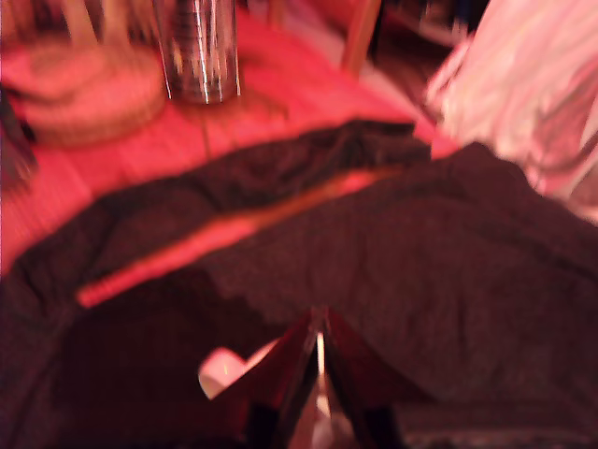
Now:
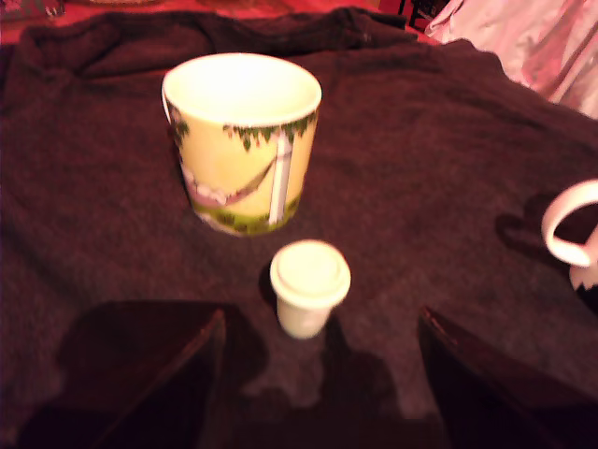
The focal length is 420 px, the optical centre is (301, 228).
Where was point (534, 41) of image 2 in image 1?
[544, 111]
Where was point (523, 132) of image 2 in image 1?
[574, 286]
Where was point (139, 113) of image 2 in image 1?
[158, 341]
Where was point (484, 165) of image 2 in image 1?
[547, 354]
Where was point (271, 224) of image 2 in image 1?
out of view
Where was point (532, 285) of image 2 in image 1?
out of view
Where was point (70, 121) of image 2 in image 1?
[83, 378]
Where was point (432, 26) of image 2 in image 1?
[430, 93]
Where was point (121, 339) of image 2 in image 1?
out of view
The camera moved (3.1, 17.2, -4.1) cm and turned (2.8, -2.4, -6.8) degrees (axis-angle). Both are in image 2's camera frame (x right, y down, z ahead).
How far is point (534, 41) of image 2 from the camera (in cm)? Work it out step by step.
Same point in image 1: (544, 111)
Lens distortion: small
With the camera's turn undone = (544, 111) rotated by (-2.8, 2.4, 6.8) degrees = (577, 161)
Shift in y = 161 − 41 = 120 px
Pixels from centre = 161 − 228 = -67 px
Depth = (focal length × move down − pixels from centre × move ahead) / shift = (420 × 17.2 − (-67) × (-4.1)) / 120 = (7224 − 274.7) / 120 = 6949.3 / 120 = 57.9 cm
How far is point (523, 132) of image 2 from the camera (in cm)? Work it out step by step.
Same point in image 1: (574, 286)
Lens distortion: small
With the camera's turn undone = (574, 286) rotated by (-2.8, 2.4, 6.8) degrees = (592, 343)
Shift in y = 343 − 132 = 211 px
Pixels from centre = 343 − 228 = 115 px
Depth = (focal length × move down − pixels from centre × move ahead) / shift = (420 × 17.2 − 115 × (-4.1)) / 211 = (7224 − (-471.5)) / 211 = 7695.5 / 211 = 36.5 cm
